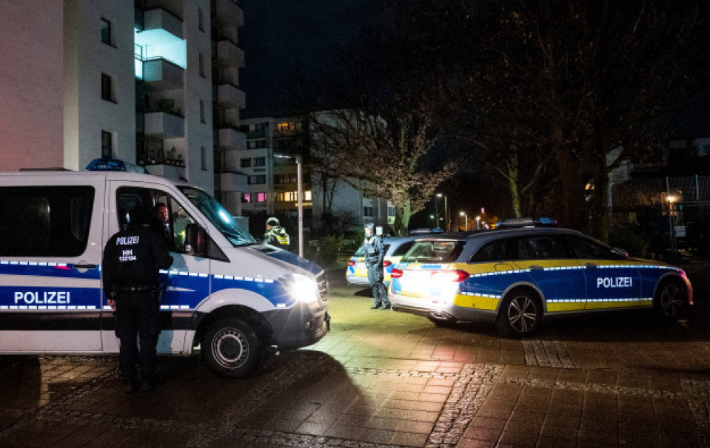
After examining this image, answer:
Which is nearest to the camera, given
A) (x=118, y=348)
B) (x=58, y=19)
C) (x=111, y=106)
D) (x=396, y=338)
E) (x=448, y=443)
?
(x=448, y=443)

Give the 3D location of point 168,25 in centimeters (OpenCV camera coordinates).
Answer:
(-935, -996, 2727)

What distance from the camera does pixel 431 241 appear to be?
8954 millimetres

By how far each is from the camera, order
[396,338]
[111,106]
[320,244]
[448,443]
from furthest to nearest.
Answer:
[320,244] → [111,106] → [396,338] → [448,443]

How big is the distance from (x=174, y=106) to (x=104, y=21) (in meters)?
6.92

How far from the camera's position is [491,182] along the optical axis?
67282 mm

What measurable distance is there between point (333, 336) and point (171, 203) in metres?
3.56

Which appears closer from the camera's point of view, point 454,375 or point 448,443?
point 448,443

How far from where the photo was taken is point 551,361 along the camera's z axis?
6.76 m

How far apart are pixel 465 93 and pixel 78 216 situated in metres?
12.7

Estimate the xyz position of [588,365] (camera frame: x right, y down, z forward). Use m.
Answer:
(2.81, 1.71, 6.52)

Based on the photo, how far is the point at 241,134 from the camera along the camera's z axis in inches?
1473

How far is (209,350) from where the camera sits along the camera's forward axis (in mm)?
6044

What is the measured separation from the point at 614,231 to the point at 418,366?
18111 mm

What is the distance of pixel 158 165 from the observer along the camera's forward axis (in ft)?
88.2

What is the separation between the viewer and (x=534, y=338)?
26.8 ft

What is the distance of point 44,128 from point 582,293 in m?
13.1

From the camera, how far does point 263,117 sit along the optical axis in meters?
68.9

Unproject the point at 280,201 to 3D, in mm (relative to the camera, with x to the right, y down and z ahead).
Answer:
(-9714, -2965, 71368)

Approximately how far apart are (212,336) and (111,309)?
1125mm

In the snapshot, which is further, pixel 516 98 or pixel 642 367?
pixel 516 98

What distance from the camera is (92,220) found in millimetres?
6008
